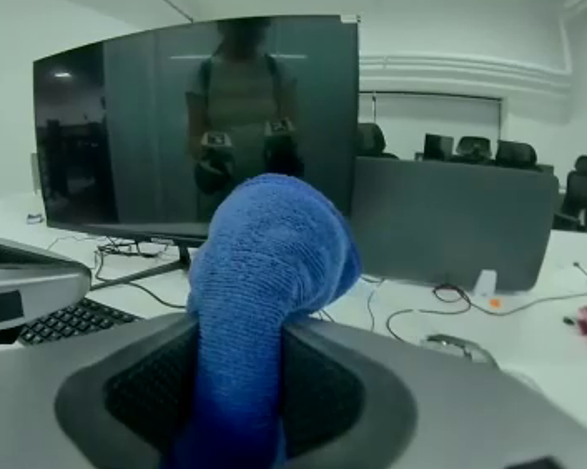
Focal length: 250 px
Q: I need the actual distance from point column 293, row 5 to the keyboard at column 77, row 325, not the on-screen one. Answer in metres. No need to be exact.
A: ~3.77 m
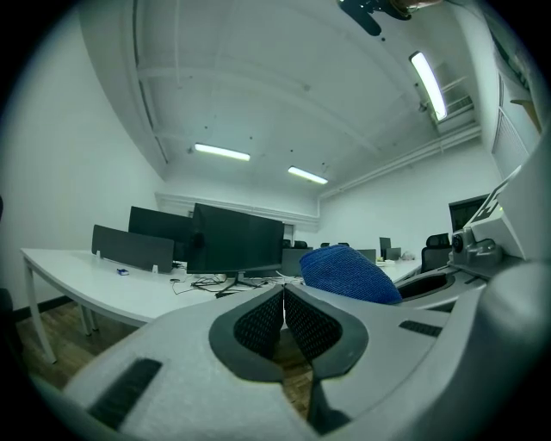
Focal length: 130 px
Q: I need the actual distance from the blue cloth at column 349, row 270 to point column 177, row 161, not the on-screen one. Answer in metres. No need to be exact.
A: ~4.70 m
